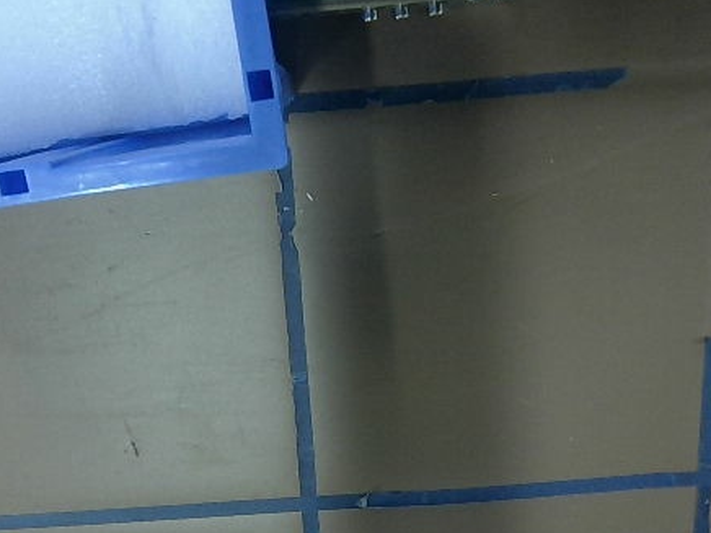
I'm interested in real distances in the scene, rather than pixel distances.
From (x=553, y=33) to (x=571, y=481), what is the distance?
25.9 centimetres

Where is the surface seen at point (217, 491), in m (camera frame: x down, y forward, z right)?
(0.138, 0.453, -0.084)

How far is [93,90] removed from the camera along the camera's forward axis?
0.367 meters

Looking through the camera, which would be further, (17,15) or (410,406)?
(410,406)

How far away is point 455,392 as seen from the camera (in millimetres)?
445

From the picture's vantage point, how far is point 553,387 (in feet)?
1.469

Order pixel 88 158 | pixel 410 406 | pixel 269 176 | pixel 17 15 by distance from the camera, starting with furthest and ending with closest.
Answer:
1. pixel 410 406
2. pixel 269 176
3. pixel 17 15
4. pixel 88 158

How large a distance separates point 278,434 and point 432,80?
0.723 ft

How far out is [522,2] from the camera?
1.311 feet

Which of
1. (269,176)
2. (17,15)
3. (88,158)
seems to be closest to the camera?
(88,158)

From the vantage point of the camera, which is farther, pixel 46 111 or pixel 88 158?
pixel 46 111

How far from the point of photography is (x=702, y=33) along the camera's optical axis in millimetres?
408

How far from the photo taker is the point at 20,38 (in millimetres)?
360

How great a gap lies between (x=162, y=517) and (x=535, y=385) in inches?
9.45

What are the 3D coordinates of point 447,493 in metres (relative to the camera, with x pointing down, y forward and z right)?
(0.138, 0.460, 0.056)

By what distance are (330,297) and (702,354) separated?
0.217 meters

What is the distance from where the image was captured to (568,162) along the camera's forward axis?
1.375 ft

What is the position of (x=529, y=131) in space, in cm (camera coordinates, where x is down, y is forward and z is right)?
(-7.2, 41.5, 9.3)

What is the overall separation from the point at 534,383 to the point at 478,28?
201mm

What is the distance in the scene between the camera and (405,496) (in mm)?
459

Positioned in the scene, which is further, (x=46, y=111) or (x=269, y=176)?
(x=269, y=176)

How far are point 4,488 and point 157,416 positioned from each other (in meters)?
0.108

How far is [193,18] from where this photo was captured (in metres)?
0.363
